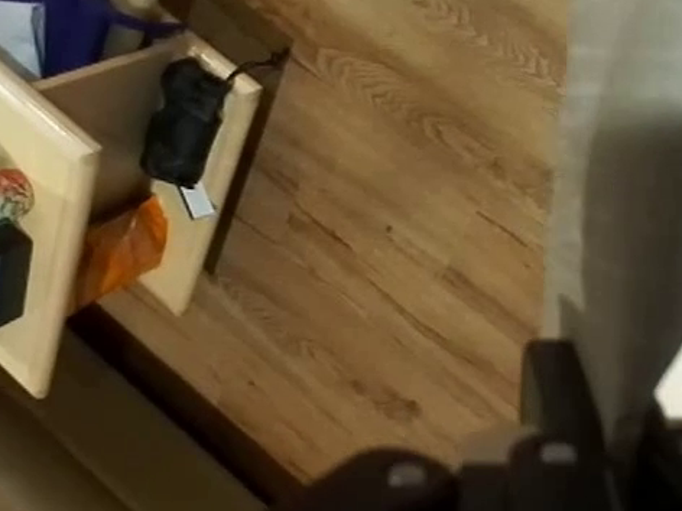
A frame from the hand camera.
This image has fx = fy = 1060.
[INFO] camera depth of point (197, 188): 1.713 m
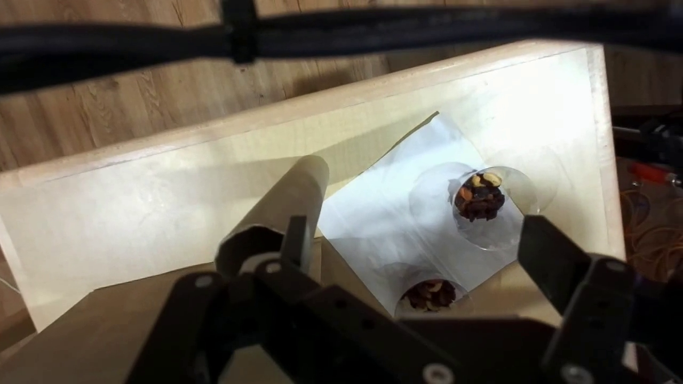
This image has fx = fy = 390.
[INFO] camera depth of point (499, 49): 0.433 m
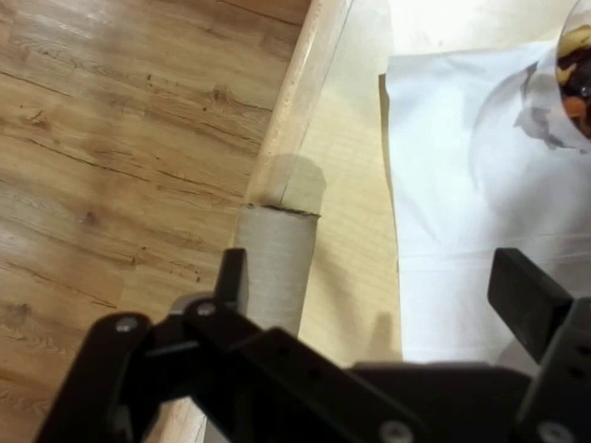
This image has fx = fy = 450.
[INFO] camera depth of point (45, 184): 1.104 m
